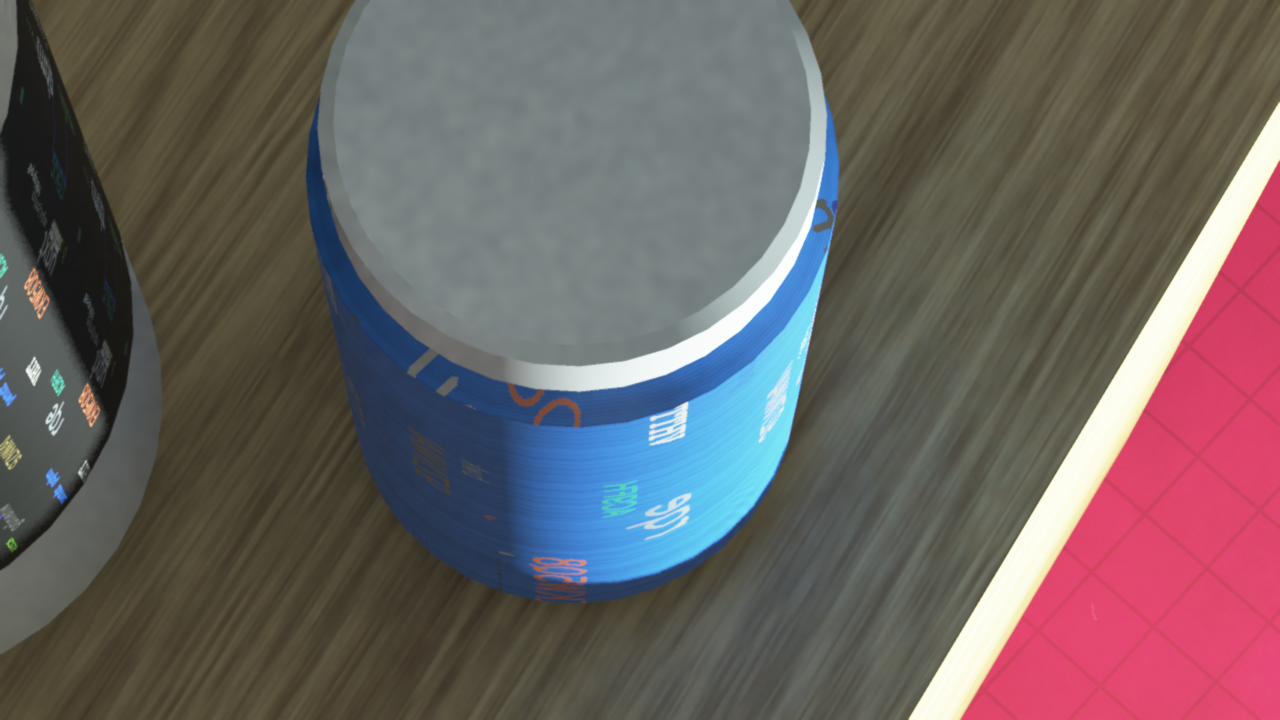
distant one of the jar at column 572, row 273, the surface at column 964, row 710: surface at column 964, row 710
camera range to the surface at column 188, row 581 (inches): 22.4
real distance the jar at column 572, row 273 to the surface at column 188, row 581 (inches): 5.5
